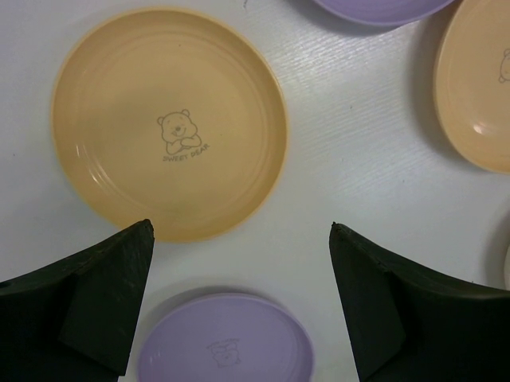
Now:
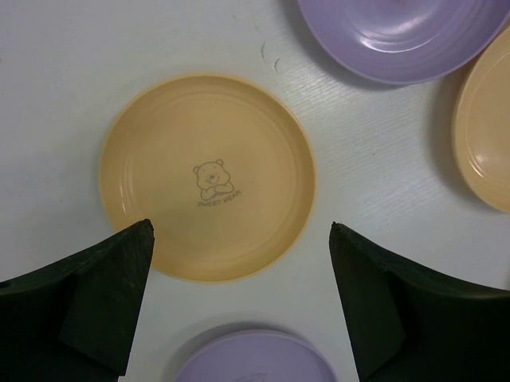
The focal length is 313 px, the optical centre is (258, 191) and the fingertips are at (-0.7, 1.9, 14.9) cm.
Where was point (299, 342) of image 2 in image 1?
[273, 306]
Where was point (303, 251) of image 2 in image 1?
[275, 210]
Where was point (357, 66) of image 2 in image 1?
[333, 4]
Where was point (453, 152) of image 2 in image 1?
[435, 107]
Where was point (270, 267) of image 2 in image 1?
[242, 227]
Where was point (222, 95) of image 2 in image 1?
[187, 37]
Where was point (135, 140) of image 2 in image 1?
[92, 86]
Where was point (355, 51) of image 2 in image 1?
out of view
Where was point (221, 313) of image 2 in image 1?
[193, 275]
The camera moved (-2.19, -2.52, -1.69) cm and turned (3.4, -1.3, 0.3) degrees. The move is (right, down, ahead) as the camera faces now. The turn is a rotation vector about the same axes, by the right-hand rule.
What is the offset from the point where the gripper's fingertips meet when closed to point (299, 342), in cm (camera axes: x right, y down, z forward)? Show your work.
Match in image 1: (273, 306)
Lens distortion: small
Without the rotation = (273, 306) rotated by (-3.4, 1.3, -0.3) degrees = (281, 328)
Parallax in x = 281 - 299 = -18 px
Pixels from centre = 281 - 258 = 23 px
Depth = (focal length * move right - pixels from centre * move ahead) / parallax = (313 * (-2.19) - 23 * (-1.69)) / (-18) = (-685.47 - (-38.87)) / (-18) = -646.6 / (-18) = 35.9 cm
Right of the camera ~ 4.8 cm
Down from the camera ~ 17.5 cm
Offset = (right, down, depth) - fingertips = (4.8, 17.5, 35.9) - (-0.7, 1.9, 14.9) = (5.5, 15.6, 21.0) cm
Would closing now pinch that exact spot? no
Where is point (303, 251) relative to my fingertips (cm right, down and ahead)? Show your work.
Match in image 1: (275, 210)
Lens distortion: small
Without the rotation = (275, 210) rotated by (-3.4, 1.3, -0.3) degrees = (282, 229)
Parallax in y = 229 - 251 = -22 px
Pixels from centre = 229 - 191 = 38 px
Depth = (focal length * move down - pixels from centre * move ahead) / parallax = (313 * (-2.52) - 38 * (-1.69)) / (-22) = (-788.76 - (-64.22)) / (-22) = -724.54 / (-22) = 32.9 cm
Right of the camera = (x - centre x) * depth / focal length = (303 - 258) * 32.9 / 313 = 4.7 cm
Down from the camera = (y - centre y) * depth / focal length = (251 - 191) * 32.9 / 313 = 6.3 cm
Offset = (right, down, depth) - fingertips = (4.7, 6.3, 32.9) - (-0.7, 1.9, 14.9) = (5.4, 4.4, 18.0) cm
Would closing now pinch that exact spot? no
